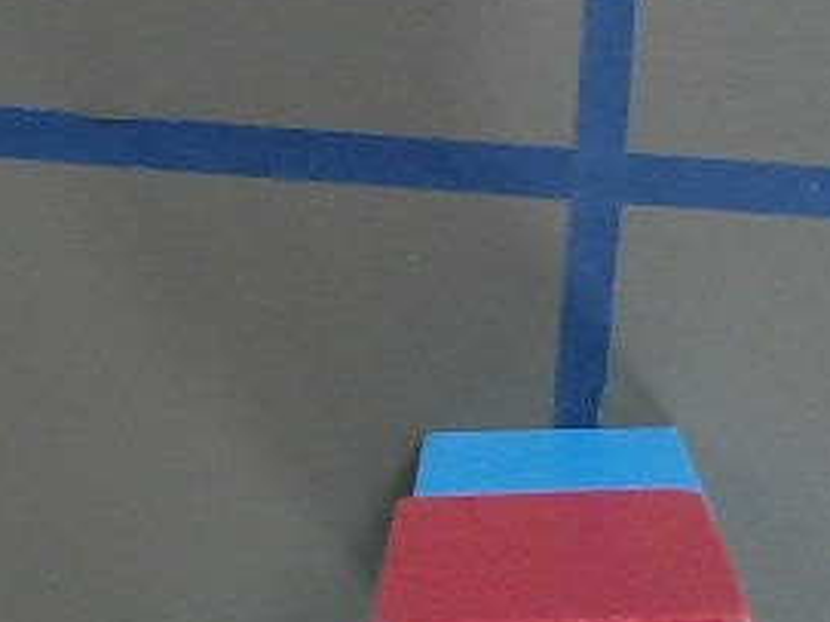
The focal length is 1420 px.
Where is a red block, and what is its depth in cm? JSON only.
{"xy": [598, 583], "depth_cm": 19.7}
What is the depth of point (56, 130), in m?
0.274
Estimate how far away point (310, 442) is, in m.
0.281
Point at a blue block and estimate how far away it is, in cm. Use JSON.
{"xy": [503, 461], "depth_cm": 26.3}
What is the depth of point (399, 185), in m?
0.274
